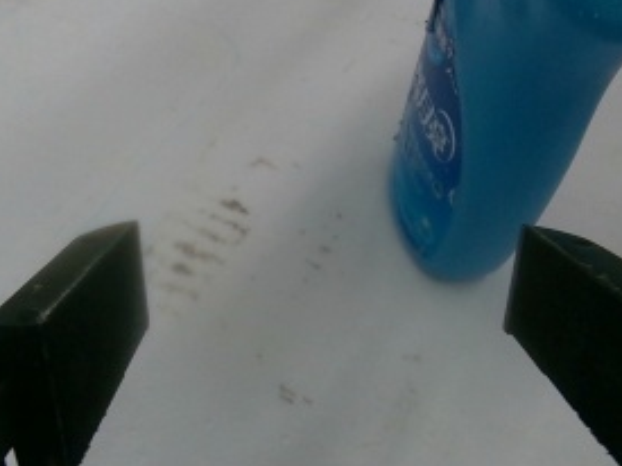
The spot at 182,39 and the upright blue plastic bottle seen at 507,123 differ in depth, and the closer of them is the upright blue plastic bottle seen at 507,123.
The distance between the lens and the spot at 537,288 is 3.8 inches.
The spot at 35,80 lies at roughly 12.3 inches from the camera.
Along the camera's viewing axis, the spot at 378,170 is 11.1 inches out.
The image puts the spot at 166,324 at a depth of 9.0 inches.
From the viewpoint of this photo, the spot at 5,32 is 13.2 inches away.
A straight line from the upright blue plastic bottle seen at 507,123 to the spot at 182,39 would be 9.9 inches long.
